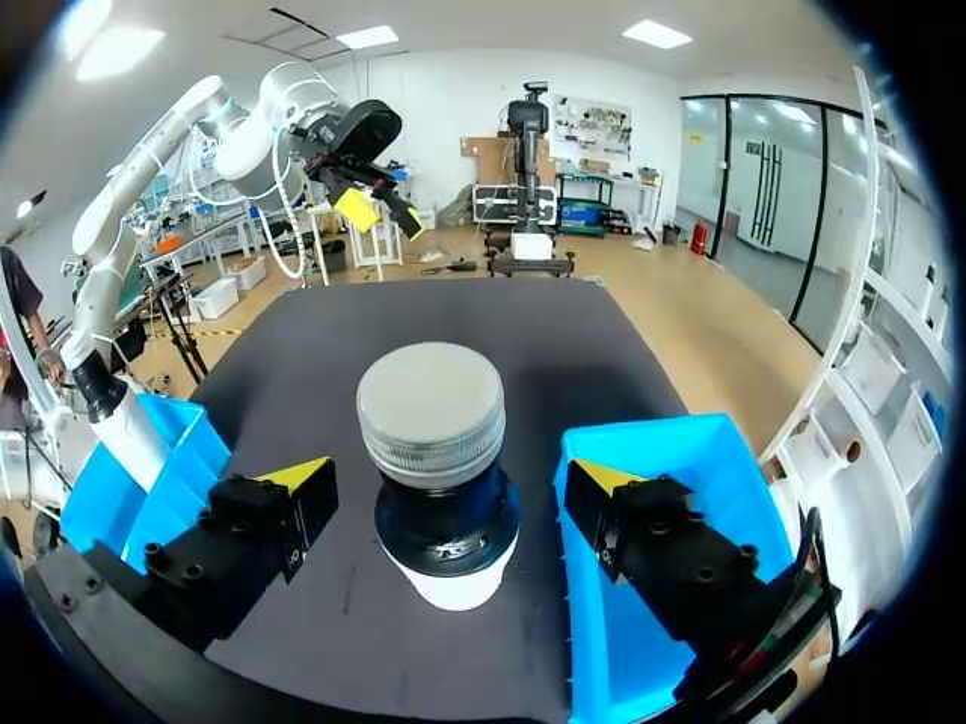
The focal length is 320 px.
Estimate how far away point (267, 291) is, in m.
2.50
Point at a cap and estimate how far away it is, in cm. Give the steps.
Pixel: (430, 398)
Endpoints: (358, 415), (504, 415)
Size in the image = 504 − 358 = 146 px
Real size ≈ 3.8 cm
Distance from the camera = focal length × real size / size in the image = 320 × 3.8 / 146 = 8.3 cm
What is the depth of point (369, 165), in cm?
31.5
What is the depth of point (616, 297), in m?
2.20
